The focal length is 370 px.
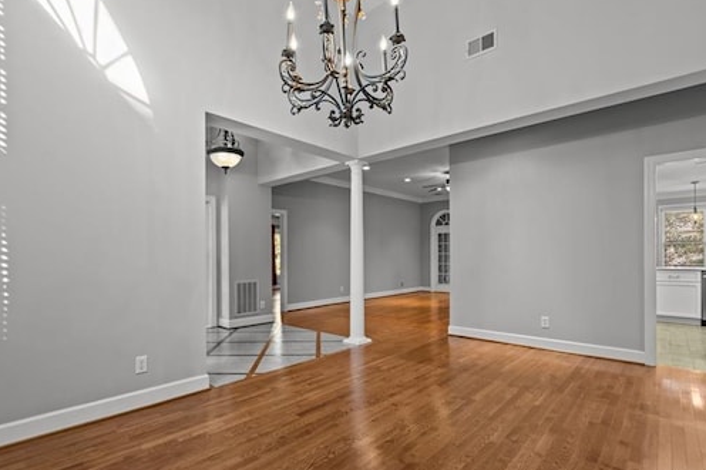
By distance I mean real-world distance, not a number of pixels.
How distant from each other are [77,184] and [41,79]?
72 cm

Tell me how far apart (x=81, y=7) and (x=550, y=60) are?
396 centimetres

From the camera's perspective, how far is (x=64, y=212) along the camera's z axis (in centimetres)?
249

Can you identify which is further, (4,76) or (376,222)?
(376,222)

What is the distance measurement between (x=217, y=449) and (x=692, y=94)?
17.2 ft

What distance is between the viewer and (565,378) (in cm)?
364

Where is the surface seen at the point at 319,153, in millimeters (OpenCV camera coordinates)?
(-458, -1056, 4930)

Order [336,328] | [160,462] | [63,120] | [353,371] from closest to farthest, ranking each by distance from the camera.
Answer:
[160,462] < [63,120] < [353,371] < [336,328]

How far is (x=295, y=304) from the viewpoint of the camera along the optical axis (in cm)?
814

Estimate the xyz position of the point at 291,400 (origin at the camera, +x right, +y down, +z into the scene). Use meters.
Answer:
(-0.52, 1.39, 2.99)

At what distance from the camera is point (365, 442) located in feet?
7.61

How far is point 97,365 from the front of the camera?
257 centimetres

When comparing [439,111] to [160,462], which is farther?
[439,111]

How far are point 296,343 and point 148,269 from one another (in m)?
2.60

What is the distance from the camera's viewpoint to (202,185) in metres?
3.35

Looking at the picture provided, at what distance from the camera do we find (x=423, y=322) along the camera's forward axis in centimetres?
654

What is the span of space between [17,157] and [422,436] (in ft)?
10.6

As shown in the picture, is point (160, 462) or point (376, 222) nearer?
point (160, 462)

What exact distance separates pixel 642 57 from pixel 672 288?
490 cm

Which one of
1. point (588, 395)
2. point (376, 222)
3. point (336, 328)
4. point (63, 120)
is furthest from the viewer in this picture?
point (376, 222)

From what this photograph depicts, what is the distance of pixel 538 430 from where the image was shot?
8.36 feet

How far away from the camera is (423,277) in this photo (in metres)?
11.8

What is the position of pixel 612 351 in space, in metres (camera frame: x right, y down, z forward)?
(2.85, 1.30, 4.25)
